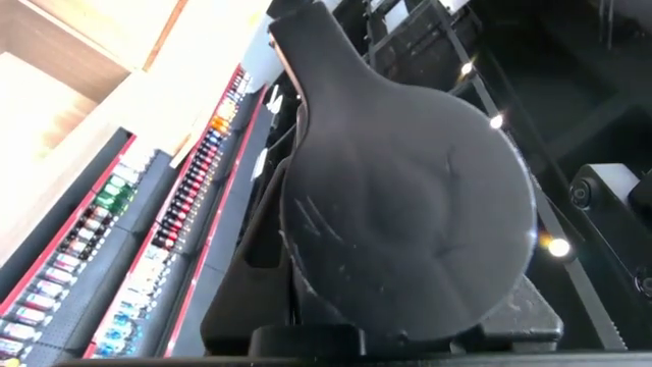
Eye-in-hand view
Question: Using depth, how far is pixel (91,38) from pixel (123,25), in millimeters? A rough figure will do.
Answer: approximately 87 millimeters

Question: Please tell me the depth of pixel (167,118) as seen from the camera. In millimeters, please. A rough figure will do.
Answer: approximately 880 millimeters

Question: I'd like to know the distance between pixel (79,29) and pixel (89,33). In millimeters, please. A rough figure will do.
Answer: approximately 18 millimeters

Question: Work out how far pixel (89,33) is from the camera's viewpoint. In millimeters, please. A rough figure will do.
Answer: approximately 714 millimeters

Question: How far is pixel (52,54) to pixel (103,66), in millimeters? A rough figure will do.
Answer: approximately 109 millimeters

